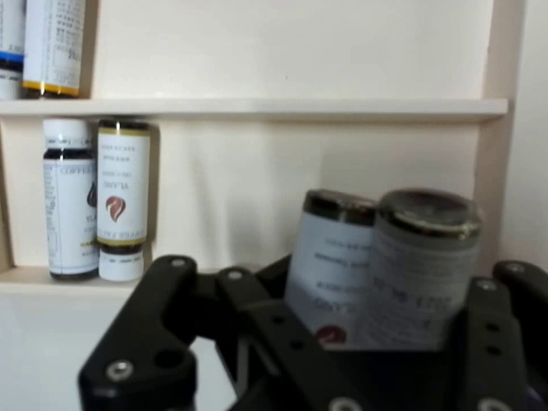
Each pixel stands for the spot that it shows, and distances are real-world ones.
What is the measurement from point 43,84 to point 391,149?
0.164 m

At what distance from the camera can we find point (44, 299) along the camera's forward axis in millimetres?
224

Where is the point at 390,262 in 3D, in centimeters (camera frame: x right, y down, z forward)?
(3.0, 1.5, 11.0)

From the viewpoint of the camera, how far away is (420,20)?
20.3 cm

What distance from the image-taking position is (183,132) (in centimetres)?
21.1

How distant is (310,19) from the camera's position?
0.201 metres

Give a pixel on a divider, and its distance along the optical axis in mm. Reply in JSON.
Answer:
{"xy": [235, 108], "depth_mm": 189}

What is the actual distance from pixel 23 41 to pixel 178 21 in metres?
0.071

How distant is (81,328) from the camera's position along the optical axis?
22.8 centimetres

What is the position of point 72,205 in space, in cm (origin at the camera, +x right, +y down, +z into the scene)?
(-9.7, 0.0, 19.6)

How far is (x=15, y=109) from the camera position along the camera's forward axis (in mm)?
183

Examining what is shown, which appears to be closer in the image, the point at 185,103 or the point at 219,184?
the point at 185,103

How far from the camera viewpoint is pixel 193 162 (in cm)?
21.4

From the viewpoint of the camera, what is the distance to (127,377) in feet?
0.269

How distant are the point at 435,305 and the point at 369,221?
27 mm

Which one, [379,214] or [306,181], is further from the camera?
[306,181]

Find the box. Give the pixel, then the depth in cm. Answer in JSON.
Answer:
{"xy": [286, 57], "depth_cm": 20.5}

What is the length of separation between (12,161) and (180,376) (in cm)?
18.0

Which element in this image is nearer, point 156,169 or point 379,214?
point 379,214
